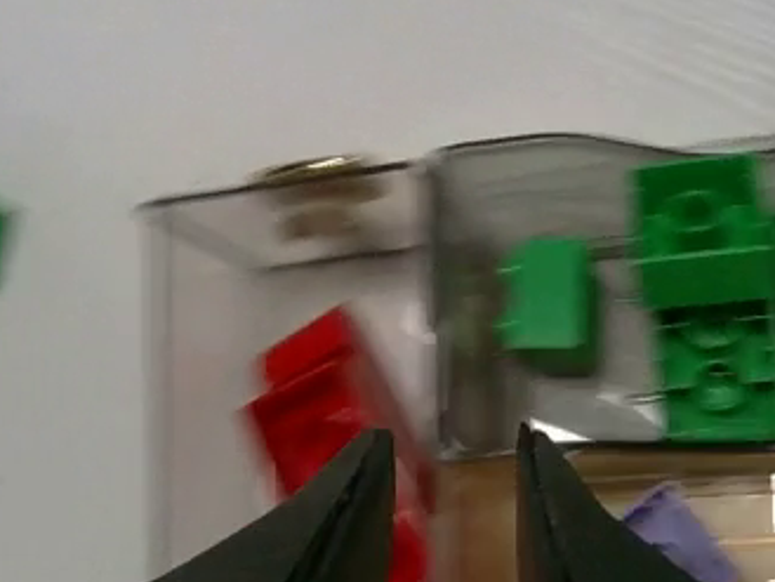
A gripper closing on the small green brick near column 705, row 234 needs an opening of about 3 centimetres.
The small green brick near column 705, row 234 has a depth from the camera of 22 centimetres.
